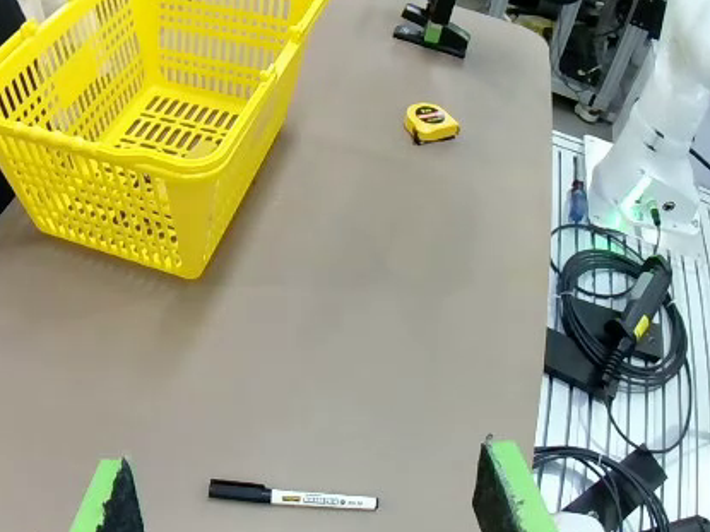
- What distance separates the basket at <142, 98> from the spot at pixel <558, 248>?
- 63.6 cm.
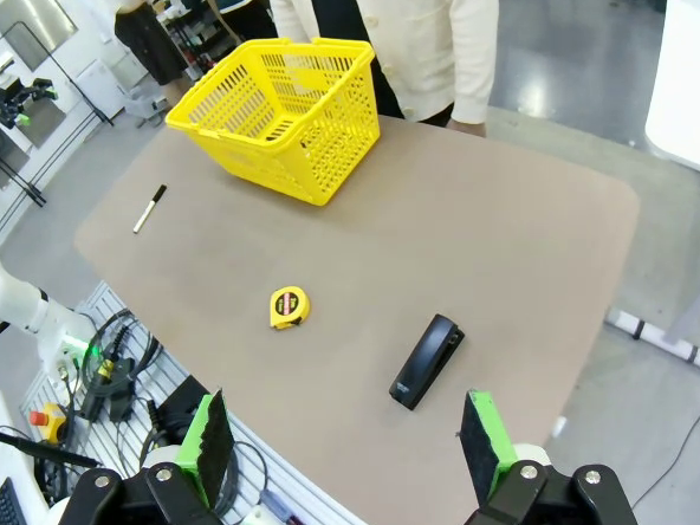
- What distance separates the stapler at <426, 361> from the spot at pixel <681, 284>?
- 138.9 cm.
